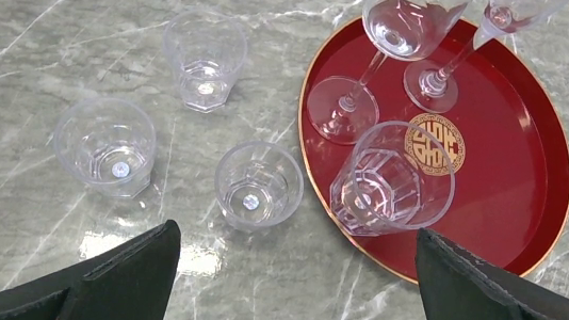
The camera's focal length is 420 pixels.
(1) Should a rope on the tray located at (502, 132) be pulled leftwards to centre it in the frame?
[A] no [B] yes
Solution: B
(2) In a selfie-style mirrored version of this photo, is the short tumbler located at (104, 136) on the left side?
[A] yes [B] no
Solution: B
